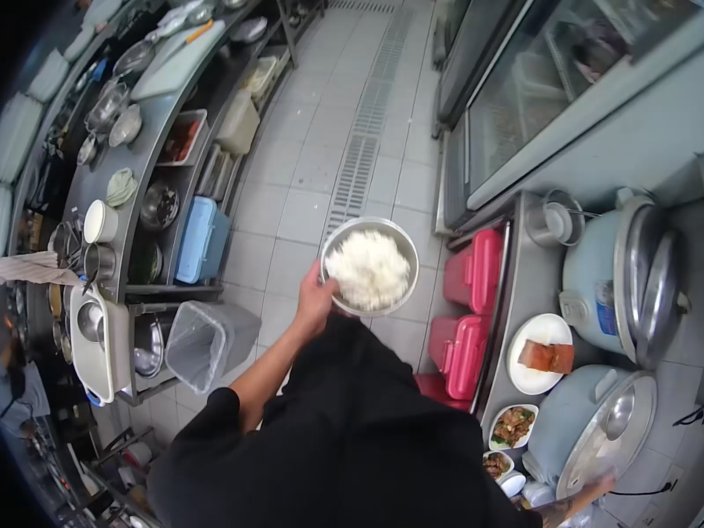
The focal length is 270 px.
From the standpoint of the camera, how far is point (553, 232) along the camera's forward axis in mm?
561

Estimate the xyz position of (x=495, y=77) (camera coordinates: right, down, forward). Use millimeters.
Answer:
(497, -699, 724)

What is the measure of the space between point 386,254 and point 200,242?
0.925m

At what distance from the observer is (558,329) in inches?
23.48

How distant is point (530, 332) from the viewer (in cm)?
60.7

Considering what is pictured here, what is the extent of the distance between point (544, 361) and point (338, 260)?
1.945ft

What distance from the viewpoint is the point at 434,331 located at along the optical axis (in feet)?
4.544

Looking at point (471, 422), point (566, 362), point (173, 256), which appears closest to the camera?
point (471, 422)

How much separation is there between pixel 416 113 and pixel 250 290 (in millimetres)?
1477

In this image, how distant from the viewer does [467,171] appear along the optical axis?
977mm

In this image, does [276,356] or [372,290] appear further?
[372,290]

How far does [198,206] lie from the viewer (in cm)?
104.2

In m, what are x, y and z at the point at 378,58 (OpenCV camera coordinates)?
(0.135, -1.523, 1.585)

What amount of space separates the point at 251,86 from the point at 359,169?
82.9cm

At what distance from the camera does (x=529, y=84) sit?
566 millimetres

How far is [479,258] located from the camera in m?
0.882

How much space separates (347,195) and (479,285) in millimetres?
902

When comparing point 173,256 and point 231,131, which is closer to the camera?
point 173,256

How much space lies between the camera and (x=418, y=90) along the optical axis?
5.036ft

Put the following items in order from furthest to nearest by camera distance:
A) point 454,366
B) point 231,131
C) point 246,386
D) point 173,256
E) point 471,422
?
point 231,131
point 173,256
point 454,366
point 246,386
point 471,422

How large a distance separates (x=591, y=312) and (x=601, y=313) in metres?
0.032

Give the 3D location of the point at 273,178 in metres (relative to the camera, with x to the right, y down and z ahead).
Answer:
(-0.475, -0.503, 1.519)

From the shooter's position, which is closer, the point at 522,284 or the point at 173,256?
the point at 522,284
